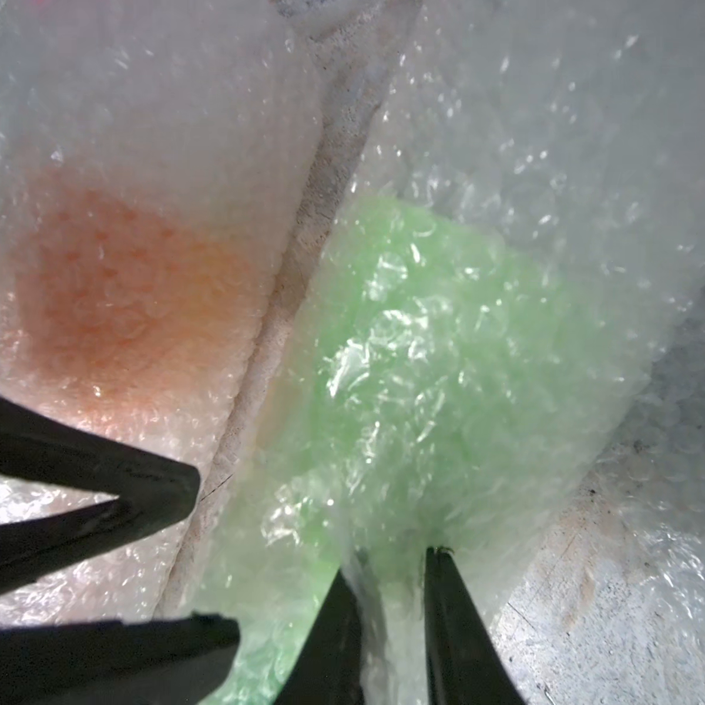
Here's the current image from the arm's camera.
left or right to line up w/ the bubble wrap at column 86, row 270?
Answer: left
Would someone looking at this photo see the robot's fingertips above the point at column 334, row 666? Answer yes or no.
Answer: Yes.
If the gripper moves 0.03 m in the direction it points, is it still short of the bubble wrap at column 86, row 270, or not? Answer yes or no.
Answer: Yes.
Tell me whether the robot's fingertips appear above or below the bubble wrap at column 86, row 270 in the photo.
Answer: Below.
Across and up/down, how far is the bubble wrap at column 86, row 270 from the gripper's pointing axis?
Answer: 0.096 m to the left / 0.053 m up.
